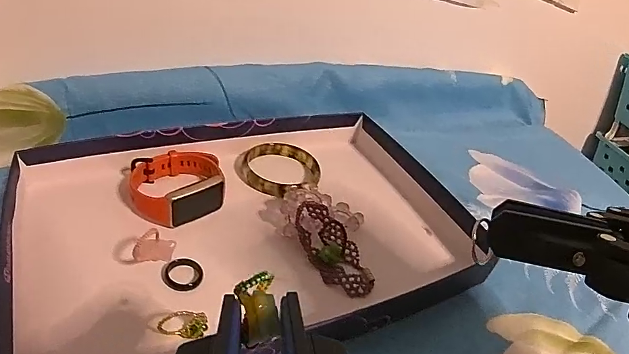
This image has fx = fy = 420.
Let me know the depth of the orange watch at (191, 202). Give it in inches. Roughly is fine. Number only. 10
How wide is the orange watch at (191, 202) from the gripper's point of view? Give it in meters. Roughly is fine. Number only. 0.06
